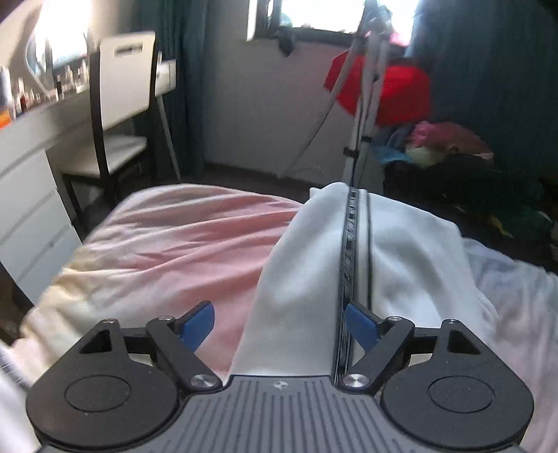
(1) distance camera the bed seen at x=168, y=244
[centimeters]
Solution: 25.4
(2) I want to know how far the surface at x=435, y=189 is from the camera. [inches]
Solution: 29.2
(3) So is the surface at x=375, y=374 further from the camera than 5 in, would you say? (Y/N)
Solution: N.
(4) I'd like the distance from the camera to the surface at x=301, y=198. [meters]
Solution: 1.452
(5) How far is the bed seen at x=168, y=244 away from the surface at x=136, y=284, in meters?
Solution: 0.056
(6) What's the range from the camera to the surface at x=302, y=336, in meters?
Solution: 0.168
